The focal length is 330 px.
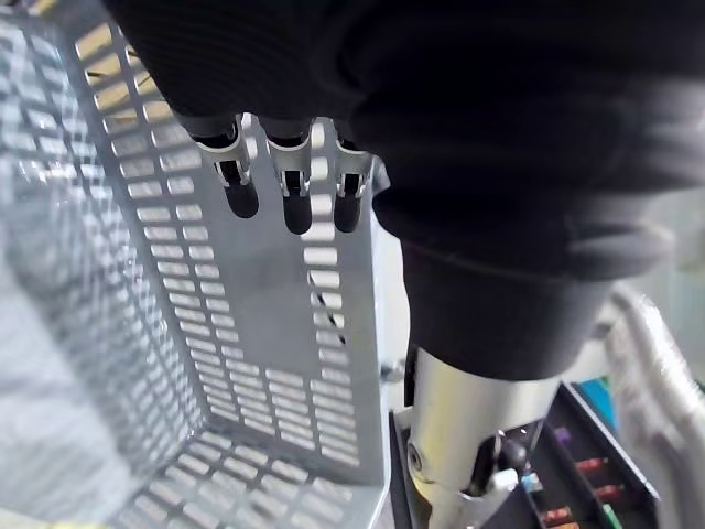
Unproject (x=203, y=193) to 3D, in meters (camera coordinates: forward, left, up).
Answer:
(0.227, 0.108, 0.056)

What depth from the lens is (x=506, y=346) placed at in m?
0.074

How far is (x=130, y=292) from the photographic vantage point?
0.271 metres

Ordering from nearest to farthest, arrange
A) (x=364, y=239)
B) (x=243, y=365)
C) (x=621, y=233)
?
(x=621, y=233), (x=364, y=239), (x=243, y=365)

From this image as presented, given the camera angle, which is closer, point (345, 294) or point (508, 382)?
point (508, 382)

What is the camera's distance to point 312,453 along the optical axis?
0.282m

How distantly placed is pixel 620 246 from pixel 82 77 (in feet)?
1.021

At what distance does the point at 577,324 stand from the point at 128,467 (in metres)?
0.347

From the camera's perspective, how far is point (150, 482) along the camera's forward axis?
284 mm

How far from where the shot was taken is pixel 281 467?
28.4 centimetres

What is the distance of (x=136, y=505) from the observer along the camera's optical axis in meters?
0.268

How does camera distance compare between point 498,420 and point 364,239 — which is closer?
point 498,420

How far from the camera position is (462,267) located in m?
0.064

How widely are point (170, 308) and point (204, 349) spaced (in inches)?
1.90

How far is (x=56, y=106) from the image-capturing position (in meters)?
0.222

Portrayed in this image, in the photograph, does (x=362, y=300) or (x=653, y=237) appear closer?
(x=653, y=237)

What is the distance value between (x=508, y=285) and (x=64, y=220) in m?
0.294

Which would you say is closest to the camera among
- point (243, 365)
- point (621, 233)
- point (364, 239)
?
point (621, 233)

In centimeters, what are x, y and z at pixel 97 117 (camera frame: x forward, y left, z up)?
(22.3, 17.8, 10.6)

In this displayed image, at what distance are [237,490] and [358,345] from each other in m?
0.167

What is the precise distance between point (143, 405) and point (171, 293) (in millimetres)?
97

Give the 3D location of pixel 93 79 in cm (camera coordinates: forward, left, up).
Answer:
(21.9, 17.8, 12.9)

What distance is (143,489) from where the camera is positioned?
0.279 meters
